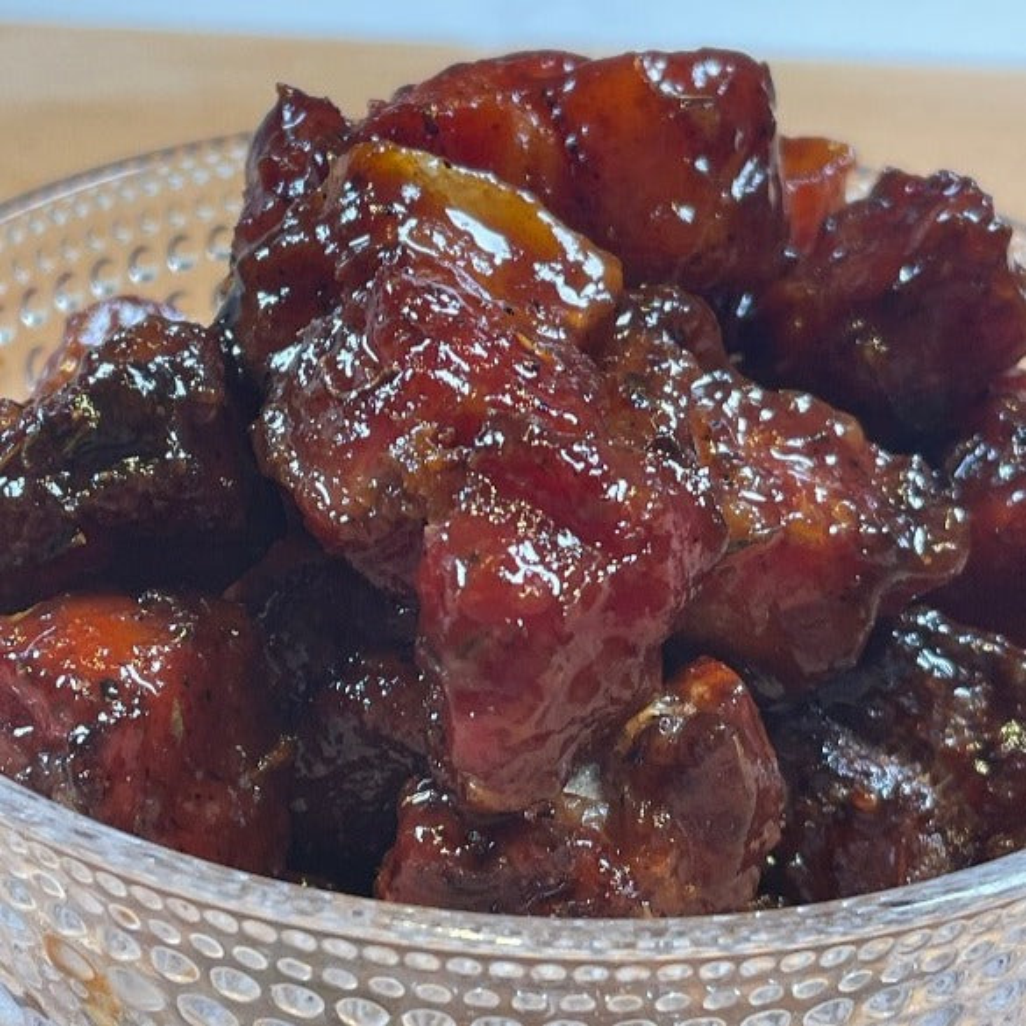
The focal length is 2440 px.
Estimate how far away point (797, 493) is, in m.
0.227
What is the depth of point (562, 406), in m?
0.212
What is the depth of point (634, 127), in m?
0.238
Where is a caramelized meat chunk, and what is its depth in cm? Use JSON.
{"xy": [483, 465], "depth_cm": 20.6}
